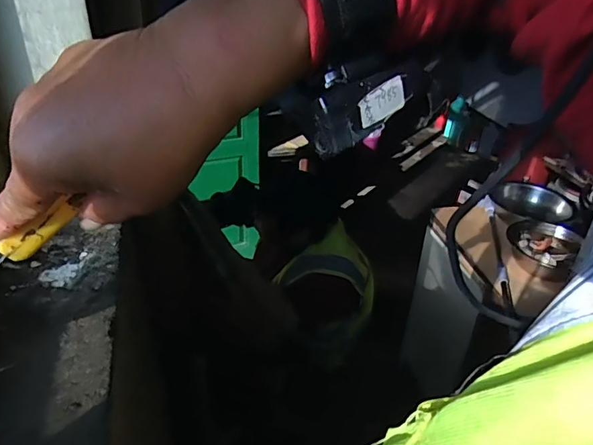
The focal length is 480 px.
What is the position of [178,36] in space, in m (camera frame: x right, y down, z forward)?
(-0.049, -0.078, 0.207)

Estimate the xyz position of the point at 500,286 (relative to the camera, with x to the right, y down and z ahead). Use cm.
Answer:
(58.1, 18.1, 131.7)

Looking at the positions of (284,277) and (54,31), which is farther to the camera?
(284,277)

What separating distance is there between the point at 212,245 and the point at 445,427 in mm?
602

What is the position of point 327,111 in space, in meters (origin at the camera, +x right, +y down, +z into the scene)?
(0.015, -0.054, 0.234)

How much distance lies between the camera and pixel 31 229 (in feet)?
0.86

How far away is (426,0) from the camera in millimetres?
228

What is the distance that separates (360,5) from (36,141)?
0.15 m

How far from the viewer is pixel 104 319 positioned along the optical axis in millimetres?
366

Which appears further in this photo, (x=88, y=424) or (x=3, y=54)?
(x=3, y=54)

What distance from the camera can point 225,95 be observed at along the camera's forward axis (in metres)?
0.21

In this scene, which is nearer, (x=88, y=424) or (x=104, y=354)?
(x=88, y=424)

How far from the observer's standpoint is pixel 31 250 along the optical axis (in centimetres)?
26.7

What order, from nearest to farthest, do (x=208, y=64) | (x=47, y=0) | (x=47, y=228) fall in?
(x=208, y=64)
(x=47, y=228)
(x=47, y=0)

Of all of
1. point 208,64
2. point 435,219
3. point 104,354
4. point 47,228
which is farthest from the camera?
point 435,219

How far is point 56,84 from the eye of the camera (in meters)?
0.21

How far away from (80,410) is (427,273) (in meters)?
1.58

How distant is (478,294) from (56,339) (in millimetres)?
1235

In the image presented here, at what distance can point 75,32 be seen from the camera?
16.76 inches

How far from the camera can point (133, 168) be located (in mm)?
209

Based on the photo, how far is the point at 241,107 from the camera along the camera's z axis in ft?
0.71

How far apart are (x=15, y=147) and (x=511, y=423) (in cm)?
22.2
